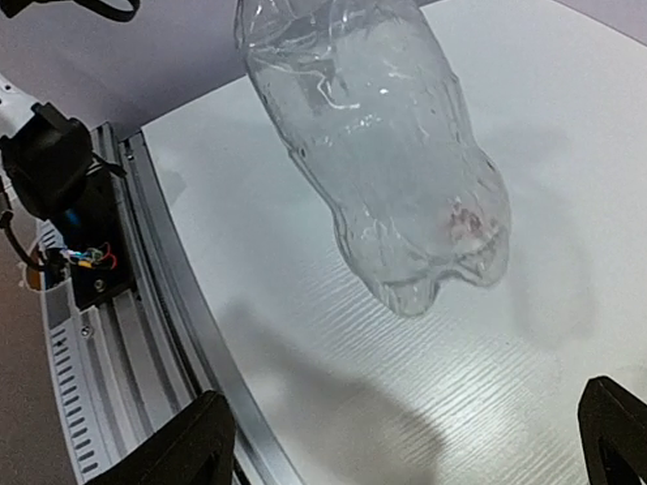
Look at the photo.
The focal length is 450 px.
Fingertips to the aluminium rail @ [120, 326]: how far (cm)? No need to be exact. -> about 37 cm
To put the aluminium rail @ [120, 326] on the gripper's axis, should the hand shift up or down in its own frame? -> down
